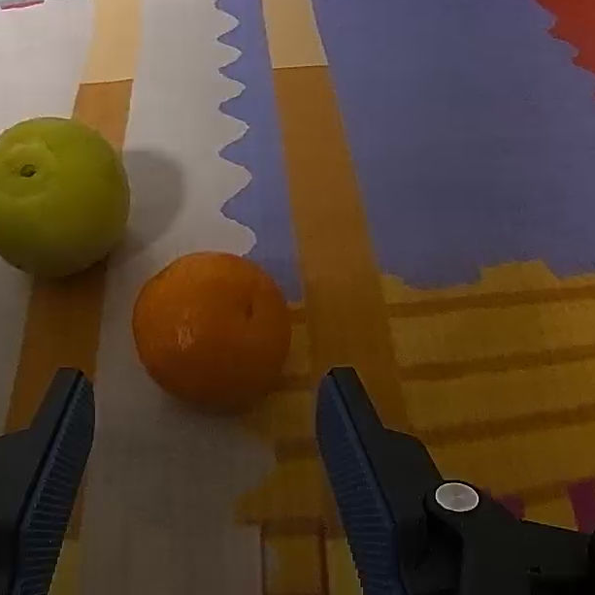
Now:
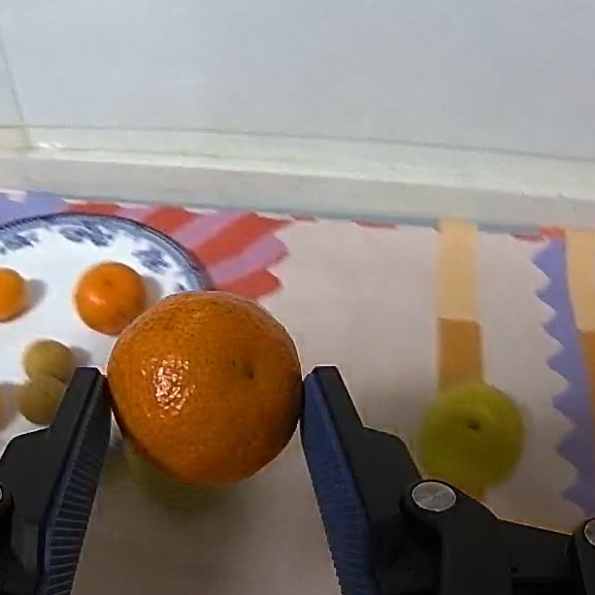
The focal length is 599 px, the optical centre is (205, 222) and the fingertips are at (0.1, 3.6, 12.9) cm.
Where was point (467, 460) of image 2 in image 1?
[20, 214]
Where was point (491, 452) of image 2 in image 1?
[54, 200]
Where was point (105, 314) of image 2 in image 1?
out of view
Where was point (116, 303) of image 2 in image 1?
out of view
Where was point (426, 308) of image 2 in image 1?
[72, 77]
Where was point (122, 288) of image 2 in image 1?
out of view
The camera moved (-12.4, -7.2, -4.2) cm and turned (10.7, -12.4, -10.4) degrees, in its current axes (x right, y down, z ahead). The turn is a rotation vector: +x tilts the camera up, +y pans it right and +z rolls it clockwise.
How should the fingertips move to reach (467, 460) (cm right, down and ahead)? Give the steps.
Match in image 1: (20, 214)
Lens distortion: too large to triangulate
Estimated depth ≈ 21.3 cm
Right of the camera ≈ 10.7 cm
Down from the camera ≈ 9.7 cm
From the fingertips = (right, down, depth) − fingertips = (10.7, 9.7, 21.3) − (0.1, 3.6, 12.9) = (10.6, 6.1, 8.4) cm
Between the fingers? no
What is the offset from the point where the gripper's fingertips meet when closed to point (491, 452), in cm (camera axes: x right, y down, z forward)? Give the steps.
Match in image 1: (54, 200)
Lens distortion: too large to triangulate
Estimated depth ≈ 21.1 cm
Right of the camera ≈ 11.7 cm
Down from the camera ≈ 9.4 cm
From the fingertips = (right, down, depth) − fingertips = (11.7, 9.4, 21.1) − (0.1, 3.6, 12.9) = (11.6, 5.8, 8.2) cm
Between the fingers? no
